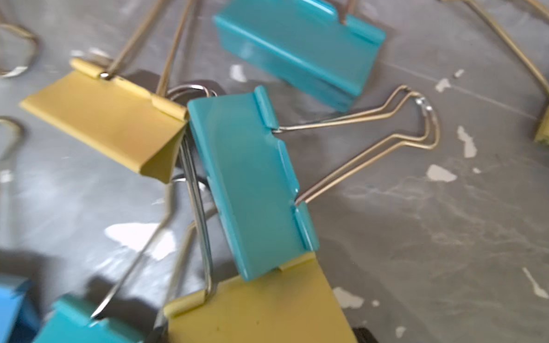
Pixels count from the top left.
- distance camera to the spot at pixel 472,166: 11.5 centimetres
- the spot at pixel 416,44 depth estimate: 11.5 centimetres
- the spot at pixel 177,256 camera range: 11.6 centimetres
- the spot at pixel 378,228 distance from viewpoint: 11.6 centimetres
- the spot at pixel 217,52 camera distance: 11.5 centimetres
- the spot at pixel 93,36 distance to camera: 11.6 centimetres
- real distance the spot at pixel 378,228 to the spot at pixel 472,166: 3.8 centimetres
